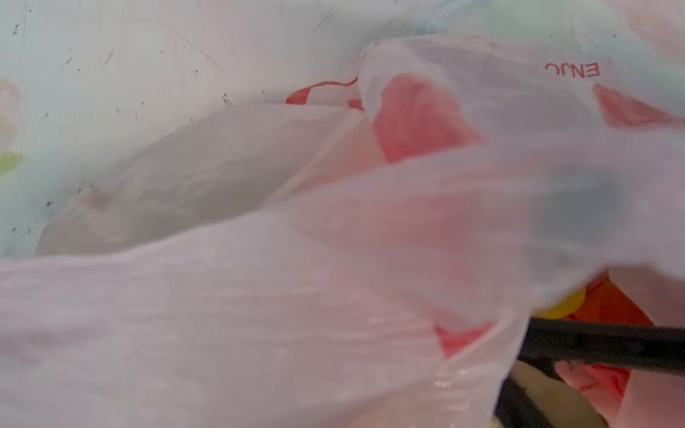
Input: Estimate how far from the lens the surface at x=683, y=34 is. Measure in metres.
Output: 0.285
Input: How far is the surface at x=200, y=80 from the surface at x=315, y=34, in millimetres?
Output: 67
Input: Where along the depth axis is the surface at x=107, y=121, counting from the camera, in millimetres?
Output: 199
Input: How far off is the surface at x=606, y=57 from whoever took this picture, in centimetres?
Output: 26.8
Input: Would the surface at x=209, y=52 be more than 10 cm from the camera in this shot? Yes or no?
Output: yes
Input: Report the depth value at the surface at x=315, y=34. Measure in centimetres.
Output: 23.3
